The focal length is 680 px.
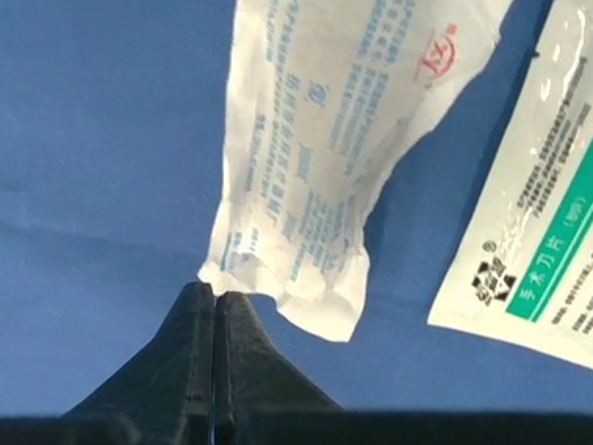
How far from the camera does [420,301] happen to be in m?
0.186

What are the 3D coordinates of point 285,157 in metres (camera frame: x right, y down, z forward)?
(-0.003, -0.014, 0.145)

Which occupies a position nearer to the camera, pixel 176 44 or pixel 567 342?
pixel 176 44

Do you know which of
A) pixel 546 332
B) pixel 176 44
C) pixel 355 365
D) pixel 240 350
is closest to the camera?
pixel 240 350

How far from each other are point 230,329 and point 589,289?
0.094m

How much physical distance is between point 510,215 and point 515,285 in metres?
0.022

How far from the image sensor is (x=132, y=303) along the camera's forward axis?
215 mm

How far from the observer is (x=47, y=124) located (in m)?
0.178

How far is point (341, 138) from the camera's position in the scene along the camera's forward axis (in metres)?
0.140

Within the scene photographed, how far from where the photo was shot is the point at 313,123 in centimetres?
13.9

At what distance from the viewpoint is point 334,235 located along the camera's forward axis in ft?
0.513

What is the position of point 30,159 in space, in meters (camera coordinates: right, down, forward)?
(-0.076, -0.018, 0.187)

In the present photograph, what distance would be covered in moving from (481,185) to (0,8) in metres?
0.122

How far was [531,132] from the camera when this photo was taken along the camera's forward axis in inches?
5.69

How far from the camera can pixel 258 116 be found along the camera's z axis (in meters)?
0.143

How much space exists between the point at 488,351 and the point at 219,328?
0.101m

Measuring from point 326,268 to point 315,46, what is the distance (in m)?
0.055

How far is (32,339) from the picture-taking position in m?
0.243

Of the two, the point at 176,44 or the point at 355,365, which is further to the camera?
the point at 355,365

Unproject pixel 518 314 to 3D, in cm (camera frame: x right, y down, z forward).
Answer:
(5.5, 2.3, 17.6)

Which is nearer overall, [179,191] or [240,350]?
[240,350]

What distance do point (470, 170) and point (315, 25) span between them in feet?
0.171

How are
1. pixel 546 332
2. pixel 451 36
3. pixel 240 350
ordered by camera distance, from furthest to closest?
pixel 546 332, pixel 451 36, pixel 240 350
